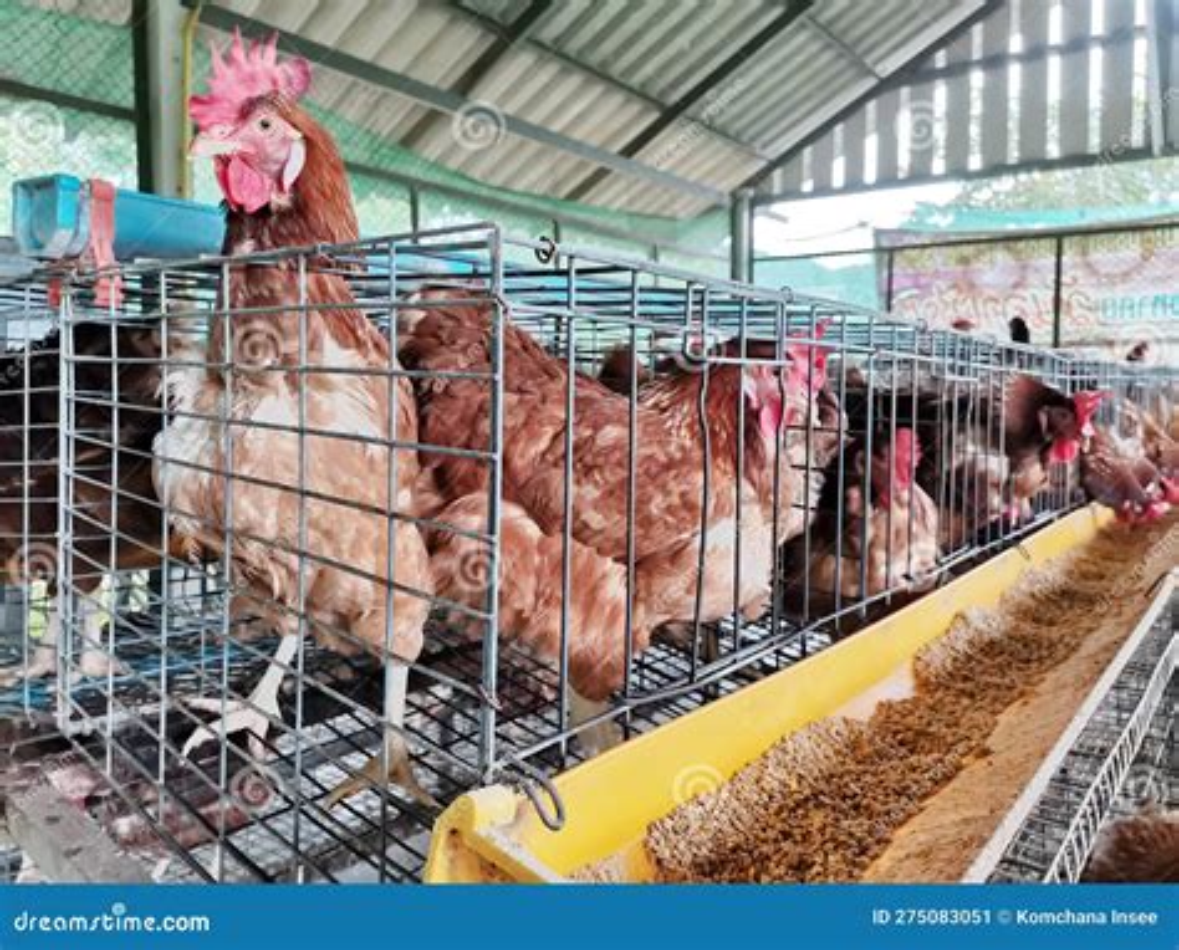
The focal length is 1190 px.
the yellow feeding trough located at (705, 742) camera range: 1.2 m.
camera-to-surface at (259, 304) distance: 1.5 m.
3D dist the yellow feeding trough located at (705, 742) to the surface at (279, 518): 0.6 m.
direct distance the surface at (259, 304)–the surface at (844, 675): 0.9 m.
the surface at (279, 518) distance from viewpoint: 1.5 m.
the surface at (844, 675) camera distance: 1.5 m.
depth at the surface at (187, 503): 1.5 m.
